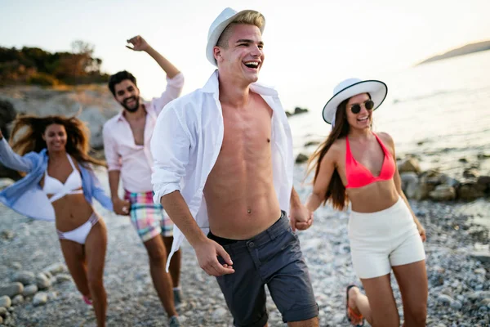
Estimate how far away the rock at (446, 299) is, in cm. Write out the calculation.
Endpoints: (437, 296), (453, 303)
Real span ≈ 18.9 cm
Apparent span = √((453 - 437)² + (303 - 296)²) = 17 px
Focal length ≈ 360 px
Depth = focal length · real span / apparent span = 360 · 18.9 / 17 = 400.2 cm
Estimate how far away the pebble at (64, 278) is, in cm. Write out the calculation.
Endpoints: (55, 279), (70, 276)
Real span ≈ 25.8 cm
Apparent span = √((70 - 55)² + (279 - 276)²) = 15 px
Depth = focal length · real span / apparent span = 360 · 25.8 / 15 = 619.2 cm
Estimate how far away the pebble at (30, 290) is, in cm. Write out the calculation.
Endpoints: (22, 290), (38, 290)
Real span ≈ 24.2 cm
Apparent span = 38 - 22 = 16 px
Depth = focal length · real span / apparent span = 360 · 24.2 / 16 = 544.5 cm
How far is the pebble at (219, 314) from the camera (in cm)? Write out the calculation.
Endpoints: (212, 313), (227, 313)
Real span ≈ 18.3 cm
Apparent span = 227 - 212 = 15 px
Depth = focal length · real span / apparent span = 360 · 18.3 / 15 = 439.2 cm
